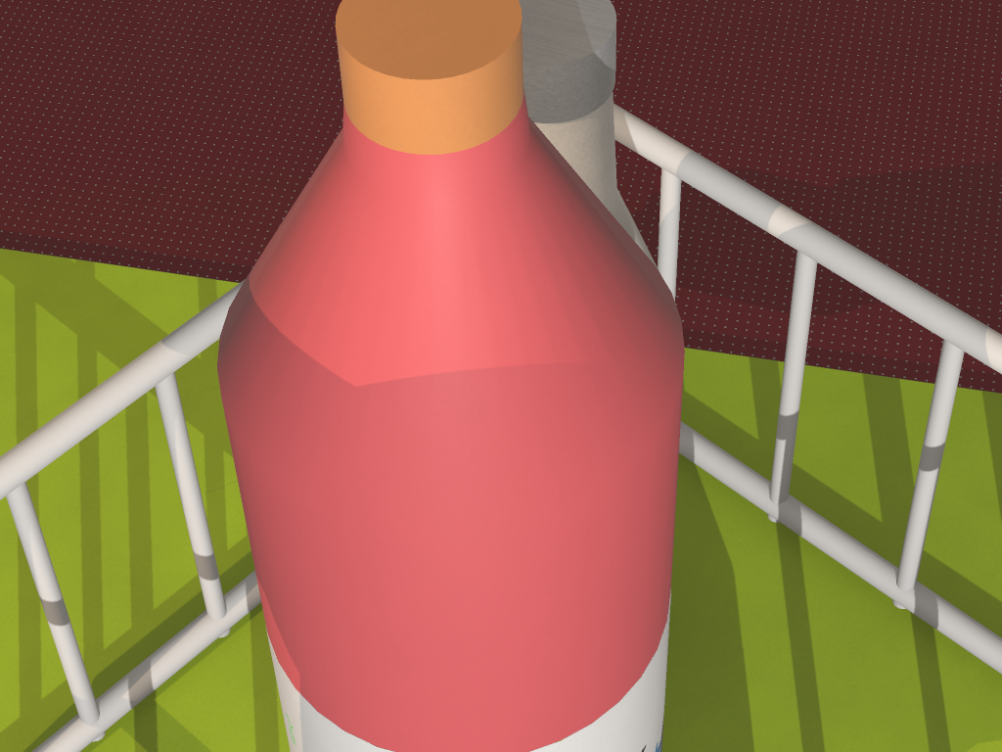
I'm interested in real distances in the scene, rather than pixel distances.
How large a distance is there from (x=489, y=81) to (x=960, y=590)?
1.162 feet

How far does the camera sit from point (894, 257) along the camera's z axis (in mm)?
1673

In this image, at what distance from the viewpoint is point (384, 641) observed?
1.310 ft

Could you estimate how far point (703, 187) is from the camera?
1.905 ft

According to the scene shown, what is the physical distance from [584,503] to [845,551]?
0.279 m

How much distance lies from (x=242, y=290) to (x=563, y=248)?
7.0 cm

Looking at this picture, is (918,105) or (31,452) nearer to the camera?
(31,452)

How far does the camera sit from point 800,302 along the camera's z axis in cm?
58.2

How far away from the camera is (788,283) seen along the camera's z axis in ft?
5.436

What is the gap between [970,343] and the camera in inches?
21.21

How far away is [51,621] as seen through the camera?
1.860ft

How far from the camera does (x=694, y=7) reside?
188.0 centimetres

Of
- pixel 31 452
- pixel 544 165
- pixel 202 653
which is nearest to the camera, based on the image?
pixel 544 165

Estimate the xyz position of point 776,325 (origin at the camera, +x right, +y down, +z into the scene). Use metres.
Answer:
(0.212, -0.039, 1.628)

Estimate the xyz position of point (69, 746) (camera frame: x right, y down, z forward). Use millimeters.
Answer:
(-123, 106, 602)

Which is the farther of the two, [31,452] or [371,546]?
[31,452]

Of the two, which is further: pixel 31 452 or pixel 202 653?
pixel 202 653

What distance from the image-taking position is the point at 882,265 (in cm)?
55.4

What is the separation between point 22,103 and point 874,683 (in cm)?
135.0

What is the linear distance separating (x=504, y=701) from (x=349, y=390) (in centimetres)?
8.3

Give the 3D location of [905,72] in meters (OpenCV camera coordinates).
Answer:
(0.348, -0.260, 1.815)

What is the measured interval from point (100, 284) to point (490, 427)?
397 millimetres

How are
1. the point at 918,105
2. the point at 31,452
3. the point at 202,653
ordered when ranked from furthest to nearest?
the point at 918,105
the point at 202,653
the point at 31,452
